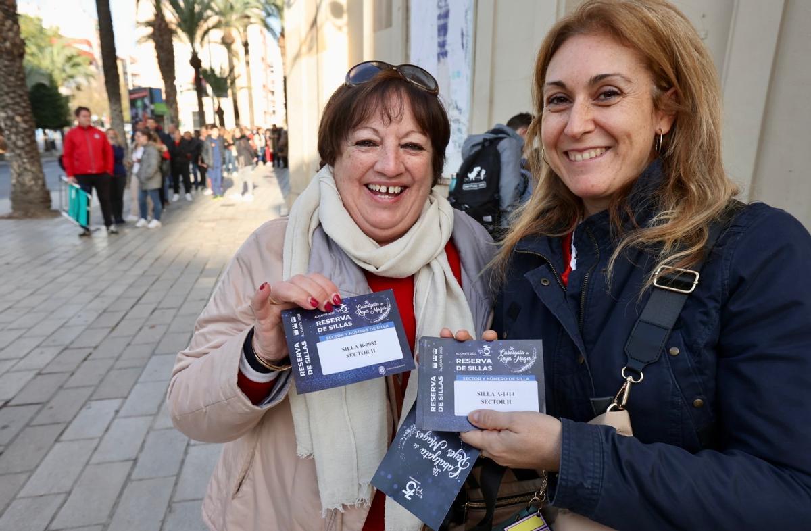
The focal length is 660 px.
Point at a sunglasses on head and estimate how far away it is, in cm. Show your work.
Pixel: (401, 69)
Opposite edges: (346, 72), (435, 80)
Size in pixels = sqrt((435 - 346)**2 + (80 - 72)**2) = 89 px
True size ~ 14.5 cm
Depth = focal length * true size / size in pixels = 660 * 14.5 / 89 = 107.5 cm
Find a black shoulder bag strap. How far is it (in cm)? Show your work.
Pixel: (660, 317)
Opposite edges: (608, 409), (718, 219)
Size in pixels = sqrt((718 - 608)**2 + (409 - 219)**2) = 220 px
True size ~ 27.2 cm
Depth = focal length * true size / size in pixels = 660 * 27.2 / 220 = 81.6 cm
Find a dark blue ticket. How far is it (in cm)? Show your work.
Pixel: (346, 343)
Opposite edges: (289, 352), (405, 332)
Size in pixels = sqrt((405 - 289)**2 + (352 - 332)**2) = 118 px
True size ~ 16.0 cm
Depth = focal length * true size / size in pixels = 660 * 16.0 / 118 = 89.5 cm
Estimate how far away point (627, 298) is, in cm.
84.9
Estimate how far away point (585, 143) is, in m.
0.909
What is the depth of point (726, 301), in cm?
79.8
